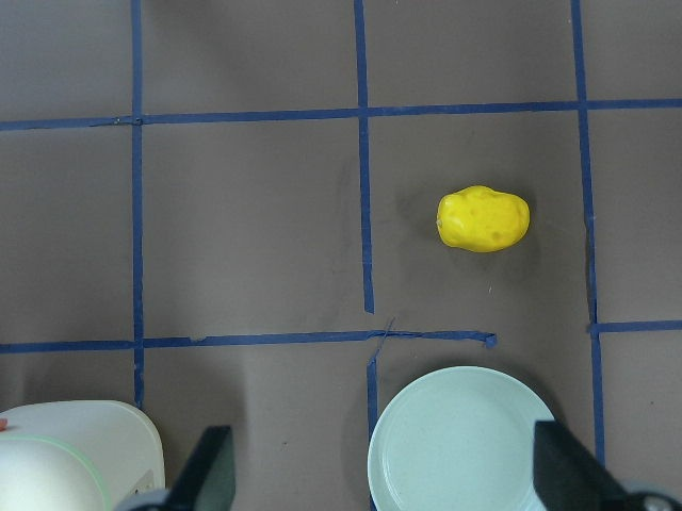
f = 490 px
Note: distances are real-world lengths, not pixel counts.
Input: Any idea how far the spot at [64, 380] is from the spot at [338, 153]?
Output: approximately 37.6 cm
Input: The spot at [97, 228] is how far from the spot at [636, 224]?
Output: approximately 57.3 cm
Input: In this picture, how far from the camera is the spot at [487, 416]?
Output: approximately 50.8 cm
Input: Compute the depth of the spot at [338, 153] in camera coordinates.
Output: approximately 52.5 cm
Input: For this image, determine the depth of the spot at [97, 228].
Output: approximately 52.2 cm
